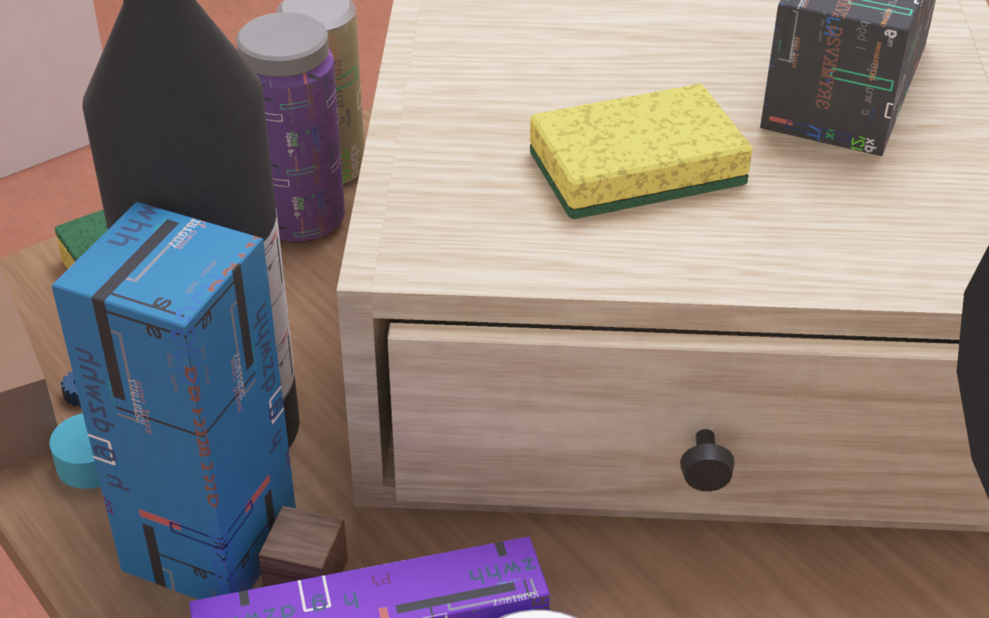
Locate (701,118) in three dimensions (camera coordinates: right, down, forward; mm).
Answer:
(112, -103, 818)

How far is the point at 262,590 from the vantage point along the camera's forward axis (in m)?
0.766

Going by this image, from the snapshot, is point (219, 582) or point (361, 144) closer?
point (219, 582)

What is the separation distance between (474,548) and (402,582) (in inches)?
1.70

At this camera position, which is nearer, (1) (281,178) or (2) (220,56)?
(2) (220,56)

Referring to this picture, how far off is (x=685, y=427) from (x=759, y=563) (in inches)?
3.90

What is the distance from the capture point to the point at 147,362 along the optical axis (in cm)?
68.9

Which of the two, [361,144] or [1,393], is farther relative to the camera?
[361,144]

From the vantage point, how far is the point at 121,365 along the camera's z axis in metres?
0.698

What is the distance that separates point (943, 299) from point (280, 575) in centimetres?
36.5

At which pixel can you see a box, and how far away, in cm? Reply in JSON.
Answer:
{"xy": [843, 69], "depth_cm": 81.1}

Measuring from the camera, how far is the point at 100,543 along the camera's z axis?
32.70 inches

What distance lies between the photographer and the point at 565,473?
80.8cm

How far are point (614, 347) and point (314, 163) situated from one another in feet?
1.044

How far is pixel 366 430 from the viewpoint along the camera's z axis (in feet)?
2.660

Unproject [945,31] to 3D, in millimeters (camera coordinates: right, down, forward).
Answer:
(280, -172, 937)

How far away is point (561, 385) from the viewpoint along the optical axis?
2.512 ft

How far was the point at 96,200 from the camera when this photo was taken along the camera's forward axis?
7.042 ft

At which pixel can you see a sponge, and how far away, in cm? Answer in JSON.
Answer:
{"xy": [638, 151], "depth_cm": 79.5}
